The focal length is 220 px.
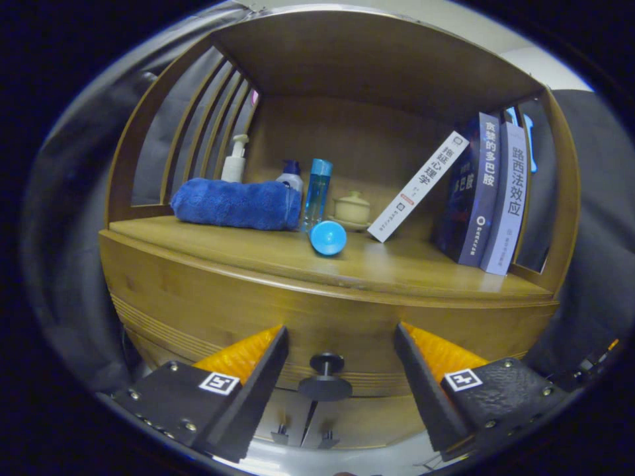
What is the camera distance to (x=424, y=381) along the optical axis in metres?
0.067

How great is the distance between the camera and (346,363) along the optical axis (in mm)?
138

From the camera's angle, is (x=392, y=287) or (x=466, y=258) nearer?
(x=392, y=287)

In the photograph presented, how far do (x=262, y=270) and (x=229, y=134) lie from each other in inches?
15.84

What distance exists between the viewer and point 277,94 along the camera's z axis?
452 millimetres

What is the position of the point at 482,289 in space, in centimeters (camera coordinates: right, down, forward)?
(14.5, 5.1, 14.6)

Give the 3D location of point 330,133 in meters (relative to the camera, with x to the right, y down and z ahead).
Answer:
(0.024, -0.289, 0.468)

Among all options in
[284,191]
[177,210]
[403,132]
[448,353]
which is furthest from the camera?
[403,132]

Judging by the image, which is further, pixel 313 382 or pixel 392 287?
pixel 392 287

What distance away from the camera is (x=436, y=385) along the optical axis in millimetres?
59

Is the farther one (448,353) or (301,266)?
(301,266)

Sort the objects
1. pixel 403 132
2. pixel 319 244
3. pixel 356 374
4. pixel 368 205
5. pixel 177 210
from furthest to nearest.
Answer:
1. pixel 403 132
2. pixel 368 205
3. pixel 177 210
4. pixel 319 244
5. pixel 356 374

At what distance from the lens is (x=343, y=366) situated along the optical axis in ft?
0.427

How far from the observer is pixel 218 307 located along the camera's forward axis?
5.58 inches

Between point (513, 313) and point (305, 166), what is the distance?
0.499m

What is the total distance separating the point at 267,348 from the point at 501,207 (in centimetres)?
30.1

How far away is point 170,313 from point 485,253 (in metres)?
0.364

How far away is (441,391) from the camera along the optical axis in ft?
0.176

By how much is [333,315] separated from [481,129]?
0.339m

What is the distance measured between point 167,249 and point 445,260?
1.061 ft

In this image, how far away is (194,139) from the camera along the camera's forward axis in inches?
11.56

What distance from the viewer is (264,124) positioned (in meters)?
0.476

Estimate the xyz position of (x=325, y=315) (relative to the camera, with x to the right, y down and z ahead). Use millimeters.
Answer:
(4, 59, 135)
